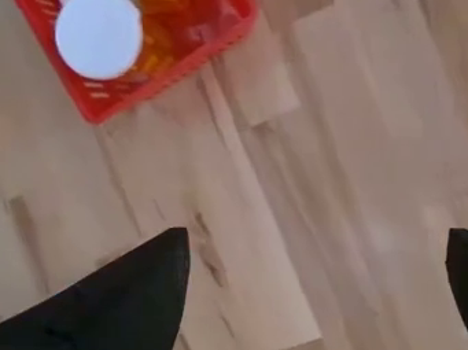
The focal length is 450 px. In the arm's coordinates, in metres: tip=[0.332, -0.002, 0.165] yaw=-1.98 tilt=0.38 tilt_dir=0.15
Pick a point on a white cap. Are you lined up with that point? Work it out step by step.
White cap: at (99, 25)
Spot straight below the gripper: (355, 187)
Error right in the image: about -0.127 m
Error up in the image: about 0.085 m
Image right, in the arm's axes = (cos(yaw), sin(yaw)) = (cos(-1.98), sin(-1.98)) = (-0.398, -0.917)
Image up, in the arm's axes = (-sin(yaw), cos(yaw)) = (0.917, -0.398)
Move = error right * image right + error up * image up = -0.127 * (-0.398, -0.917) + 0.085 * (0.917, -0.398) = (0.128, 0.083) m
New position = tip + move = (0.332, -0.002) + (0.128, 0.083) = (0.460, 0.081) m
Distance to move = sqrt(0.128^2 + 0.083^2) = 0.153 m
Lined up (within 0.02 m)? 0.153 >= 0.02, so no
